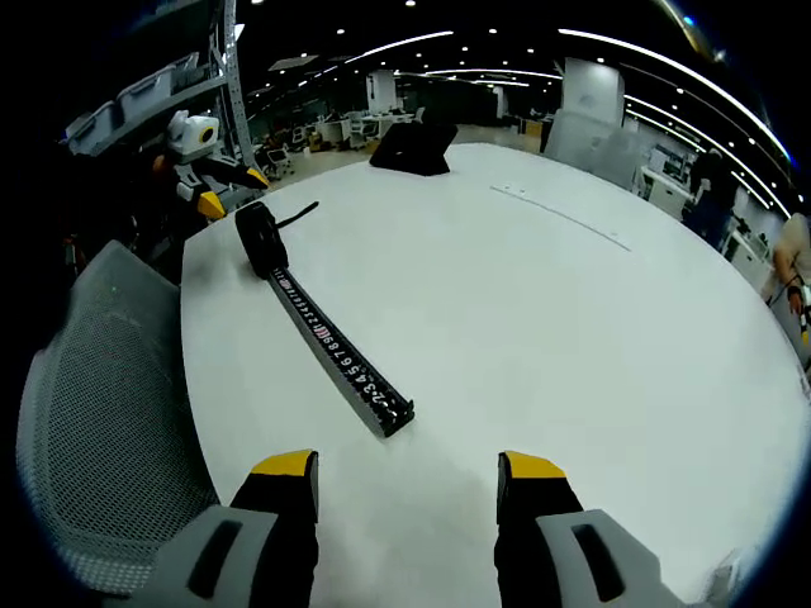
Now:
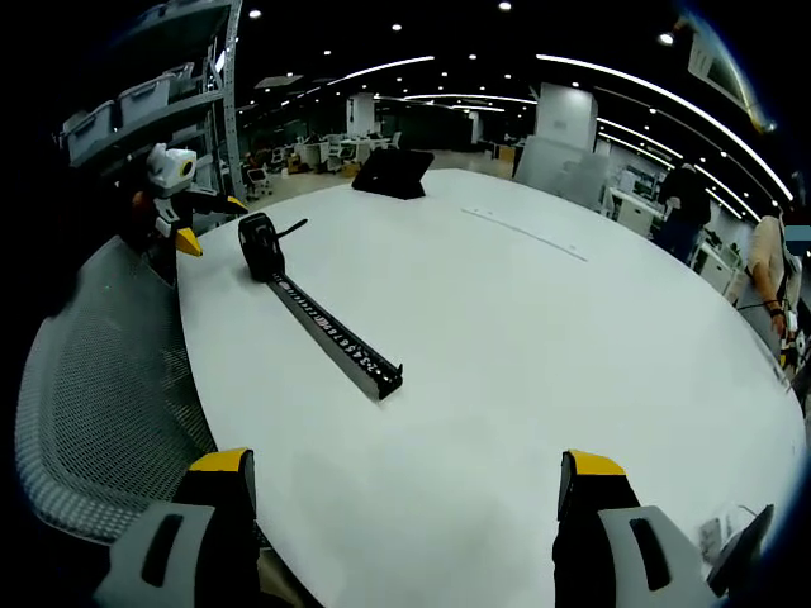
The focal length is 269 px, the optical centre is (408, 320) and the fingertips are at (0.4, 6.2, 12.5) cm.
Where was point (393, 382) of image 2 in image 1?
[402, 418]
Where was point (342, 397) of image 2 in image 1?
[342, 430]
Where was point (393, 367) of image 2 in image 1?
[403, 400]
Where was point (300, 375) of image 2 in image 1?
[297, 399]
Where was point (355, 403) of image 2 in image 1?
[357, 439]
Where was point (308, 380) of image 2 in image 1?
[305, 406]
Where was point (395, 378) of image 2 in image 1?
[405, 413]
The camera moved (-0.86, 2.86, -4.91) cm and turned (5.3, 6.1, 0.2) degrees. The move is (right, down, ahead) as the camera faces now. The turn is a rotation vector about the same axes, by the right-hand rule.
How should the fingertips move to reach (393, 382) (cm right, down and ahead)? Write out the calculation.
In image 1: (402, 418)
Lens distortion: small
Corrected for the turn = (402, 418) rotated by (-5.3, -6.1, -0.2) degrees = (373, 448)
Disparity in y = 448 - 382 = 66 px
Pixels from centre = 448 - 320 = 128 px
Depth = (focal length × move down - pixels from centre × move ahead) / disparity = (269 × 2.86 - 128 × (-4.91)) / 66 = (769.34 - (-628.48)) / 66 = 1397.82 / 66 = 21.2 cm
Right of the camera = (x - centre x) × depth / focal length = (393 - 408) × 21.2 / 269 = -1.2 cm
Down from the camera = (y - centre y) × depth / focal length = (382 - 320) × 21.2 / 269 = 4.9 cm
Offset = (right, down, depth) - fingertips = (-1.2, 4.9, 21.2) - (0.4, 6.2, 12.5) = (-1.6, -1.3, 8.7) cm
Between the fingers? no
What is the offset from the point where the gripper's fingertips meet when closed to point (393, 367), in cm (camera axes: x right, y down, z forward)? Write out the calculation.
In image 1: (403, 400)
Lens distortion: small
Corrected for the turn = (403, 400) rotated by (-5.3, -6.1, -0.2) degrees = (374, 429)
Disparity in y = 429 - 367 = 62 px
Pixels from centre = 429 - 320 = 109 px
Depth = (focal length × move down - pixels from centre × move ahead) / disparity = (269 × 2.86 - 109 × (-4.91)) / 62 = (769.34 - (-535.19)) / 62 = 1304.53 / 62 = 21.0 cm
Right of the camera = (x - centre x) × depth / focal length = (393 - 408) × 21.0 / 269 = -1.2 cm
Down from the camera = (y - centre y) × depth / focal length = (367 - 320) × 21.0 / 269 = 3.7 cm
Offset = (right, down, depth) - fingertips = (-1.2, 3.7, 21.0) - (0.4, 6.2, 12.5) = (-1.6, -2.5, 8.5) cm
Between the fingers? no
